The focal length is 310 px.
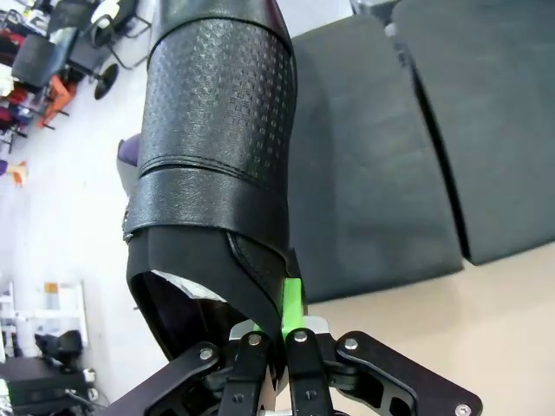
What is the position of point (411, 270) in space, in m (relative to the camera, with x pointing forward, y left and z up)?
(0.259, -0.117, -0.051)

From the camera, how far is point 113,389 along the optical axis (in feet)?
5.787

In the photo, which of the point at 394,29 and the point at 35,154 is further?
the point at 35,154

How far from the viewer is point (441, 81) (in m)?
0.236

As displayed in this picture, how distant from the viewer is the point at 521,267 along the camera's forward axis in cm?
26.1

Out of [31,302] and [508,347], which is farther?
[31,302]

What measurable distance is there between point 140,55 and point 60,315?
2.077 m

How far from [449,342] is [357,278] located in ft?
0.441

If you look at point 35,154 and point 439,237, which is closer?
point 439,237

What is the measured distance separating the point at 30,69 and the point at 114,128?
3.291 feet

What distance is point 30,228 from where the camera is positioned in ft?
8.706

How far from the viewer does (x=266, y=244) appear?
113mm

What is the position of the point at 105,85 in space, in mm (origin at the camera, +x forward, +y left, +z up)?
(2343, 1539, 1139)

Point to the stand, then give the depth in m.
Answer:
(374, 155), 0.265 m

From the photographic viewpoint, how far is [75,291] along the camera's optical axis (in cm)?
196.4

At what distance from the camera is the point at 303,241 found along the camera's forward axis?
29.7 cm

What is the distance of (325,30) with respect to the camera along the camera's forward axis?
0.269m

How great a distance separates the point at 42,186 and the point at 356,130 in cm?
349.1
